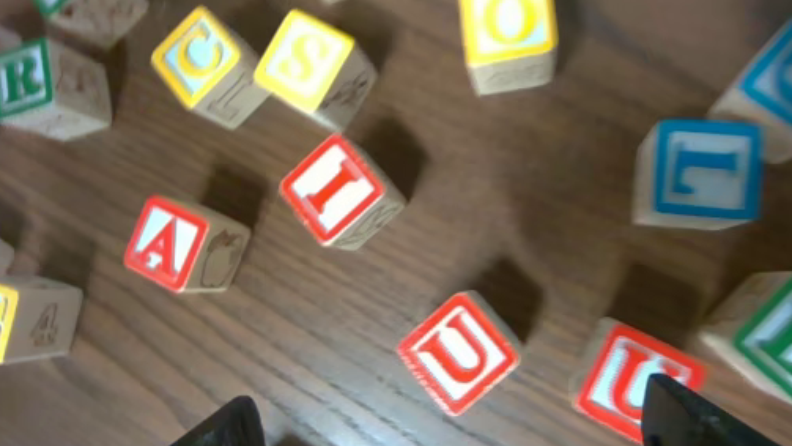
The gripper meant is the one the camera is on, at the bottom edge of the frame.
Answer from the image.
The distance from the fingertips to the red-lettered wooden cube near (458,353) is 7.2 cm.
The forward distance from the fingertips along the gripper's pointing direction to the yellow-topped cube near (202,59) is 13.3 cm.
Ignoring sideways offset, the yellow cube near (507,2) is ahead of the fingertips along the tool axis by 11.9 cm.
In the camera picture, the vertical way to aim at the yellow-topped cube near (202,59) is up.
Laterally, the yellow-topped cube near (202,59) lies away from the gripper tips by 9.1 cm to the left.
To be in line with the yellow cube near (507,2), the fingertips should slide 2.3 cm to the right.
